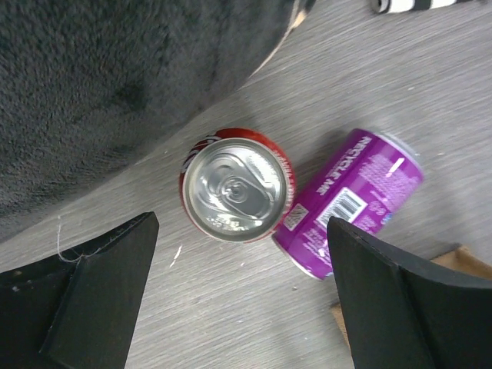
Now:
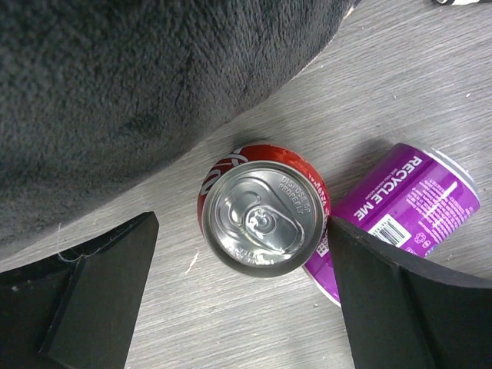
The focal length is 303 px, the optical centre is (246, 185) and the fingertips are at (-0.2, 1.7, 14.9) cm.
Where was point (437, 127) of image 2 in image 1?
[389, 117]
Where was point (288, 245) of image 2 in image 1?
[259, 211]
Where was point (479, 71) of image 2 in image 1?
[418, 68]
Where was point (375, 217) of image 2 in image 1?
[334, 190]
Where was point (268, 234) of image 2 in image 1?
[241, 202]
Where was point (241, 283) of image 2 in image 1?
[224, 272]
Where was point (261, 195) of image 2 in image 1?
[234, 168]
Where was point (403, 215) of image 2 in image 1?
[358, 187]
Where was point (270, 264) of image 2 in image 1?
[246, 230]
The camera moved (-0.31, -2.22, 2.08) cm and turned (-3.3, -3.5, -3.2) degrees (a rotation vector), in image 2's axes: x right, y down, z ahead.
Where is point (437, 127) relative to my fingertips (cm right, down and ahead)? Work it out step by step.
Match in image 1: (389, 117)
Lens distortion: small
With the camera's turn undone = (389, 117) rotated by (3.3, 3.5, 3.2) degrees = (419, 105)
Disparity in y = 105 − 127 = -22 px
Pixels from centre = 105 − 185 = -80 px
Depth = (focal length × move down − pixels from centre × move ahead) ÷ disparity = (303 × (-2.22) − (-80) × 2.08) ÷ (-22) = (-672.66 − (-166.4)) ÷ (-22) = -506.26 ÷ (-22) = 23.0 cm
Right of the camera ≈ 14.8 cm
Down from the camera ≈ -4.5 cm
Offset = (right, down, depth) − fingertips = (14.8, -4.5, 23.0) − (-0.2, 1.7, 14.9) = (15.0, -6.2, 8.1) cm
Between the fingers? no
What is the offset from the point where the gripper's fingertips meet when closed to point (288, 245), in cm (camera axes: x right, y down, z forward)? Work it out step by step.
Match in image 1: (259, 211)
Lens distortion: small
With the camera's turn undone = (259, 211) rotated by (3.3, 3.5, 3.2) degrees = (277, 195)
Disparity in y = 195 − 245 = -50 px
Pixels from centre = 195 − 185 = 10 px
Depth = (focal length × move down − pixels from centre × move ahead) ÷ disparity = (303 × (-2.22) − 10 × 2.08) ÷ (-50) = (-672.66 − 20.8) ÷ (-50) = -693.46 ÷ (-50) = 13.9 cm
Right of the camera = (x − centre x) × depth ÷ focal length = (288 − 246) × 13.9 ÷ 303 = 1.9 cm
Down from the camera = (y − centre y) × depth ÷ focal length = (245 − 185) × 13.9 ÷ 303 = 2.8 cm
Offset = (right, down, depth) − fingertips = (1.9, 2.8, 13.9) − (-0.2, 1.7, 14.9) = (2.1, 1.1, -1.0) cm
Between the fingers? maybe
